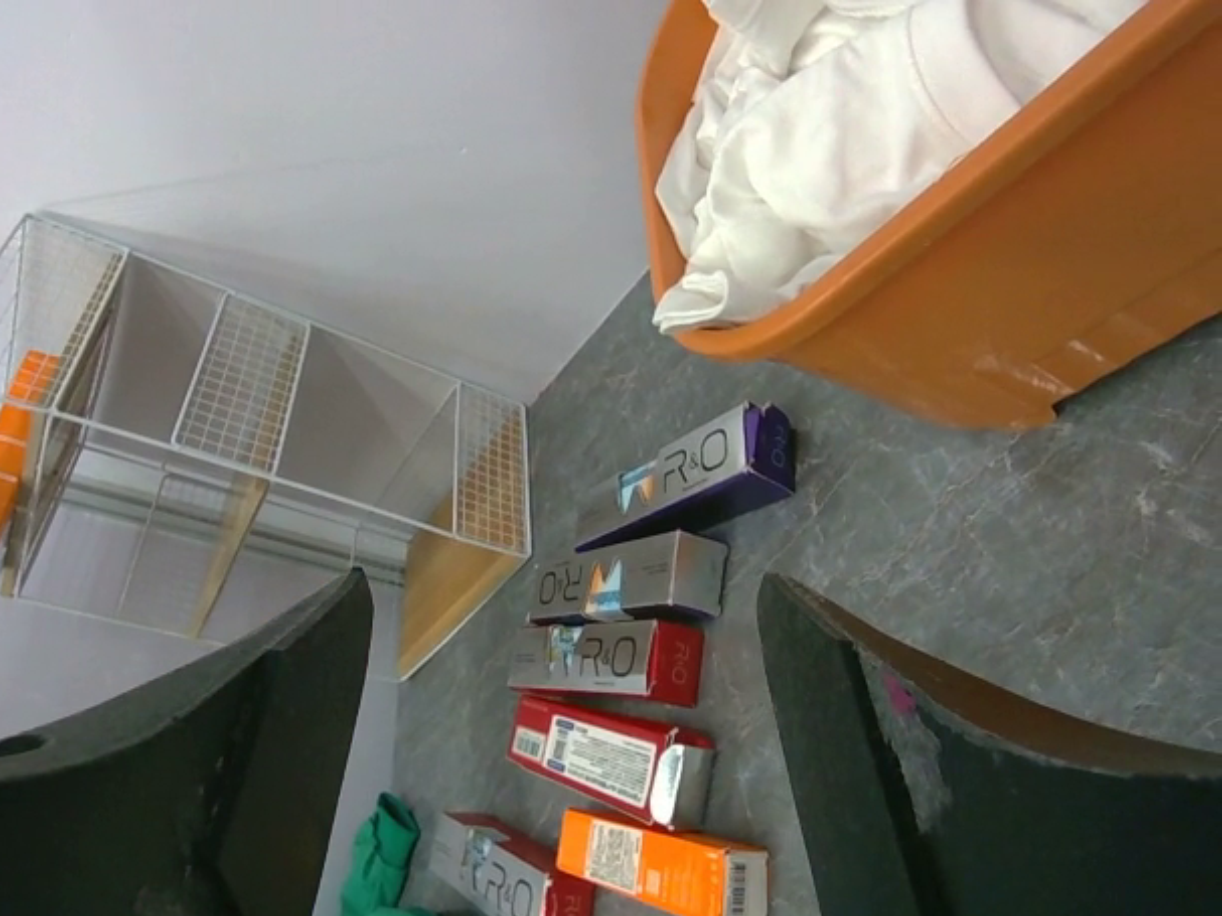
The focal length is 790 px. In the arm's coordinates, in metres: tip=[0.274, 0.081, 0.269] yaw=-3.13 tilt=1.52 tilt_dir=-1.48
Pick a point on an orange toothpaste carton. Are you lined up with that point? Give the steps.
Orange toothpaste carton: at (705, 880)
Spot straight below the gripper: (1211, 776)
Offset right in the picture: about -0.223 m
Offset up in the picture: about -0.006 m
Picture right, in the arm's axes = (cos(yaw), sin(yaw)) = (cos(-3.13), sin(-3.13)) = (-1.000, -0.012)
Picture up, in the arm's axes = (-sin(yaw), cos(yaw)) = (0.012, -1.000)
Move = offset right * picture right + offset up * picture up = -0.223 * (-1.000, -0.012) + (-0.006) * (0.012, -1.000) = (0.223, 0.009) m
Target = tip + move = (0.274, 0.081) + (0.223, 0.009) = (0.497, 0.090) m
Distance to move = sqrt(0.223^2 + 0.009^2) = 0.223 m
Lined up (within 0.02 m)? 0.223 >= 0.02, so no
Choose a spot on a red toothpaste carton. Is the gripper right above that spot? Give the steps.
Red toothpaste carton: at (643, 766)
Spot straight below the gripper: (1211, 776)
Offset right in the picture: about -0.261 m
Offset up in the picture: about 0.059 m
Picture right, in the arm's axes = (cos(yaw), sin(yaw)) = (cos(-3.13), sin(-3.13)) = (-1.000, -0.012)
Picture up, in the arm's axes = (-sin(yaw), cos(yaw)) = (0.012, -1.000)
Move = offset right * picture right + offset up * picture up = -0.261 * (-1.000, -0.012) + 0.059 * (0.012, -1.000) = (0.262, -0.056) m
Target = tip + move = (0.274, 0.081) + (0.262, -0.056) = (0.536, 0.025) m
Distance to move = sqrt(0.262^2 + (-0.056)^2) = 0.268 m
Lined up (within 0.02 m)? 0.268 >= 0.02, so no
